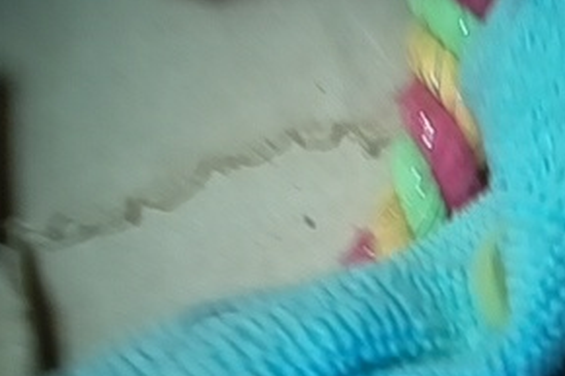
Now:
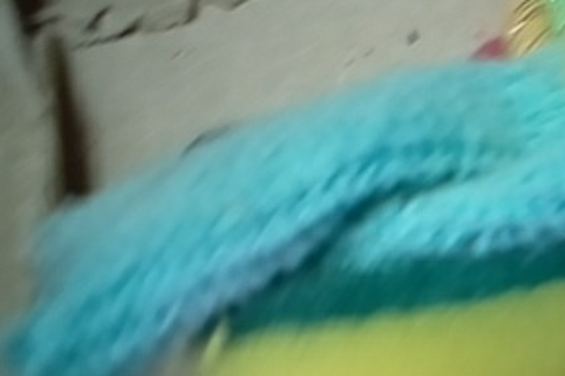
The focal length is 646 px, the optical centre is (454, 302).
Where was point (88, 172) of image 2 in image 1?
[59, 349]
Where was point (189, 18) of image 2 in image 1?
[134, 222]
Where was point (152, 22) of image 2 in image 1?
[105, 228]
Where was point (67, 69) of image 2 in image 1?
[36, 269]
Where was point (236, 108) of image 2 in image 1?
[175, 292]
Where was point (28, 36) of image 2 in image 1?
[2, 245]
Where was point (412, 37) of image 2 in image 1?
[310, 224]
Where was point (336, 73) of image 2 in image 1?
[252, 258]
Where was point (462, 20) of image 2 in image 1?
[349, 208]
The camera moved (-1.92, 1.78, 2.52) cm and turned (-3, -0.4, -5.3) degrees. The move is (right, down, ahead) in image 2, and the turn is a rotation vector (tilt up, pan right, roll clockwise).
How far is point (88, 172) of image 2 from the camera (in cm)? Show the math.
Same point in image 1: (59, 349)
Lens distortion: too large to triangulate
Estimated depth ~ 10.5 cm
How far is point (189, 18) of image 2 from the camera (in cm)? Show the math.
Same point in image 1: (134, 222)
Lens distortion: too large to triangulate
Estimated depth ~ 10.5 cm
